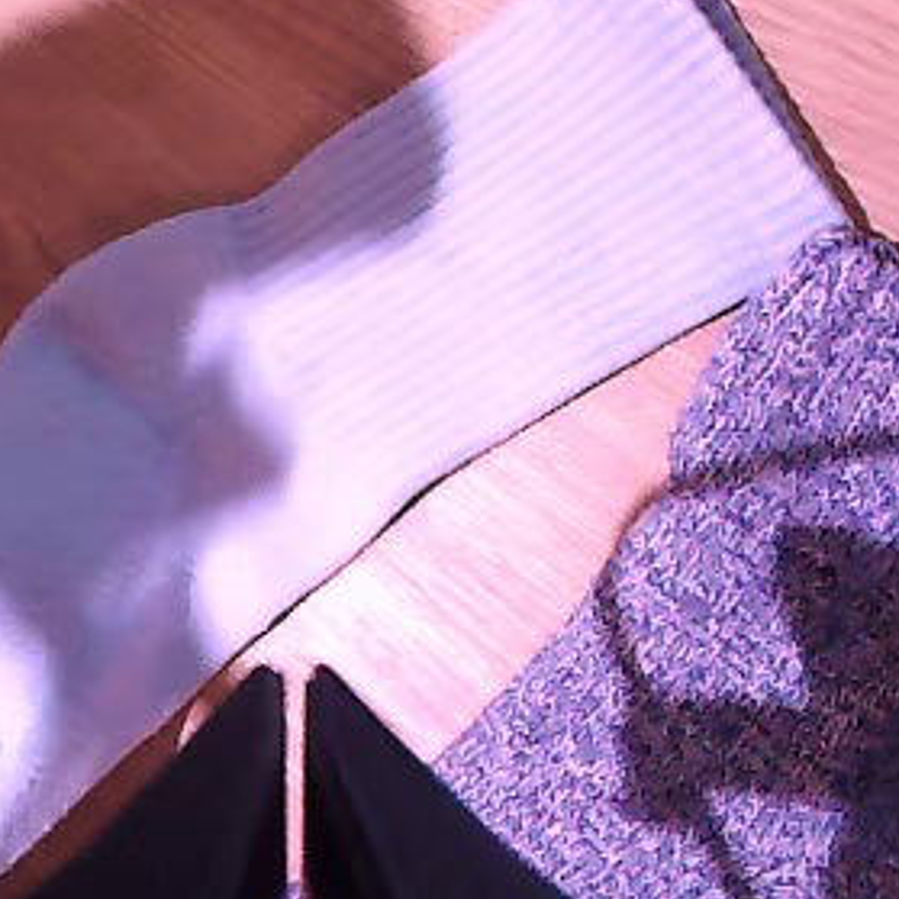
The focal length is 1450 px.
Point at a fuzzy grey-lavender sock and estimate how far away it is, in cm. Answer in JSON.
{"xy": [832, 749], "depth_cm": 24.0}
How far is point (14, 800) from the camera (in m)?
0.257
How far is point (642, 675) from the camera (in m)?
0.250
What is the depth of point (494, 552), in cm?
26.9
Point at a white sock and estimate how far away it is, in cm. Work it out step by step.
Location: (230, 394)
Edge pixels: (97, 252), (347, 560)
Size in the image = sqrt((347 - 97)^2 + (560 - 252)^2) = 397 px
Actual size: about 7.8 cm
Distance from the camera = focal length * actual size / size in the image = 1450 * 7.8 / 397 = 28.5 cm
